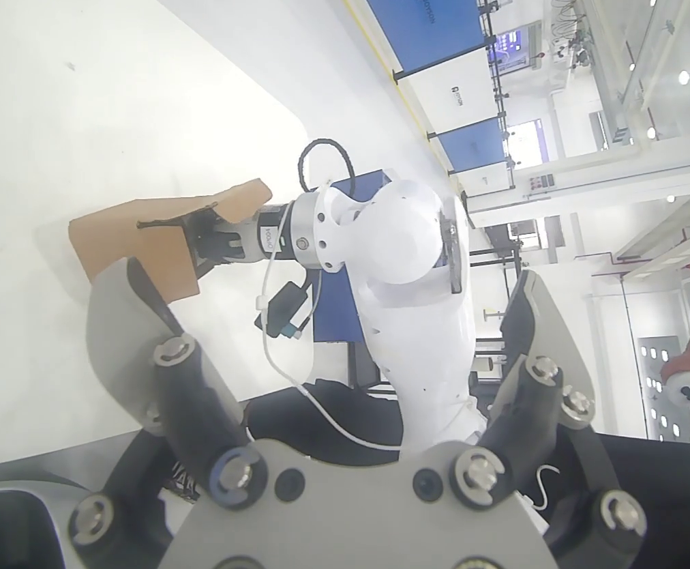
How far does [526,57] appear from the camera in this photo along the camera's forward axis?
5181mm

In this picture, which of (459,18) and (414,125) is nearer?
(459,18)

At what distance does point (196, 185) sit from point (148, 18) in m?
0.246

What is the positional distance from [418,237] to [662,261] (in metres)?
8.281

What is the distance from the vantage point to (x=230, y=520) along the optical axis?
0.186 ft

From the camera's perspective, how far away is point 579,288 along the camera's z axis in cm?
647.5

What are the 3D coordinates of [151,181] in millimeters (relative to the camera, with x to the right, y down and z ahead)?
(-259, -137, 433)

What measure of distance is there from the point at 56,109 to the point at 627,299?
8389 millimetres

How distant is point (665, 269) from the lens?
19.667ft

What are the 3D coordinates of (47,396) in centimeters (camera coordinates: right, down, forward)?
(-29.0, 11.0, 32.4)

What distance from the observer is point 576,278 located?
256.91 inches

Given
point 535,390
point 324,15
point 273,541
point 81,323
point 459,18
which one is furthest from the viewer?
point 459,18

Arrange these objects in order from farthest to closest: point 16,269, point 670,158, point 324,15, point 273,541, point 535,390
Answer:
point 670,158
point 324,15
point 16,269
point 535,390
point 273,541

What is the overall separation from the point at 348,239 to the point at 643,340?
26.553ft

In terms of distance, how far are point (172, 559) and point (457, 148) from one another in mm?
5593

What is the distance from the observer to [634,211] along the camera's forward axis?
5833mm

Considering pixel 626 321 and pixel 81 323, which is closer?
pixel 81 323

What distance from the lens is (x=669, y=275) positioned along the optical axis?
5.913 metres

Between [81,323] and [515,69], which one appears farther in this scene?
[515,69]

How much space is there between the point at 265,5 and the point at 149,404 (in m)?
2.446

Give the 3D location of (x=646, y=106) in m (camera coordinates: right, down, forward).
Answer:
(4.926, -2.882, 4.573)

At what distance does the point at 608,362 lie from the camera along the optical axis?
6.005 metres

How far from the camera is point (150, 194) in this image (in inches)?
17.02
